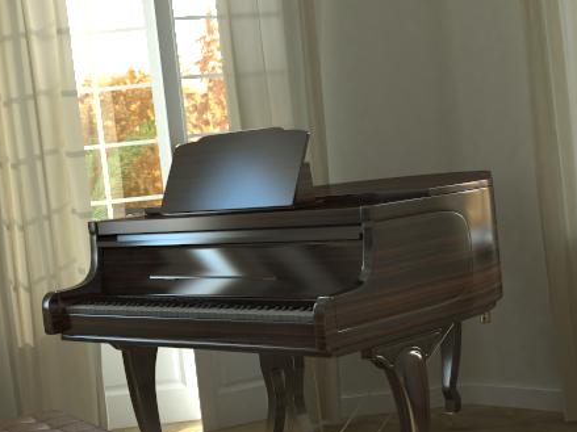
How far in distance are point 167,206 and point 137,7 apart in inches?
79.6

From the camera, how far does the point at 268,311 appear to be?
3.70 m

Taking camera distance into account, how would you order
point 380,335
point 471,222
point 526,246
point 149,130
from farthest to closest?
point 149,130 → point 526,246 → point 471,222 → point 380,335

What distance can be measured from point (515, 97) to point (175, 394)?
2.35 m

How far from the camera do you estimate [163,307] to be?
13.5 feet

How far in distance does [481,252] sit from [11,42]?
2729 mm

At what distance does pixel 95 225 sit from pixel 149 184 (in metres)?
1.54

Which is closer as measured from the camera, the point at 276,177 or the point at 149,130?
the point at 276,177

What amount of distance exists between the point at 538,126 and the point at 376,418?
5.47ft

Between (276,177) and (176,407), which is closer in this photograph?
(276,177)

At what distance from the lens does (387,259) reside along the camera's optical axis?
3.57 m

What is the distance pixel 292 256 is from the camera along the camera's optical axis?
151 inches

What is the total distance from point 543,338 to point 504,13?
154 cm

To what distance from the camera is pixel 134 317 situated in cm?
412

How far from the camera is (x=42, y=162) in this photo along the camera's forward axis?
563cm

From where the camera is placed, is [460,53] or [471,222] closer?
[471,222]

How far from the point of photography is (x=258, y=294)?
155 inches

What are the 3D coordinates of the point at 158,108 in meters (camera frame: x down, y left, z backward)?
(-0.55, 0.67, -6.08)

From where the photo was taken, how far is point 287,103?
221 inches

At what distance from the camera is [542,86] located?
5.12 meters

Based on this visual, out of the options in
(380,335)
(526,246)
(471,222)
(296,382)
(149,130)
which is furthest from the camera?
(149,130)

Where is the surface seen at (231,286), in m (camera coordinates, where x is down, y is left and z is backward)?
(0.25, 0.19, -4.03)

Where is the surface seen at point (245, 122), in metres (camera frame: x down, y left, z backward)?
(-0.44, 0.20, -5.51)
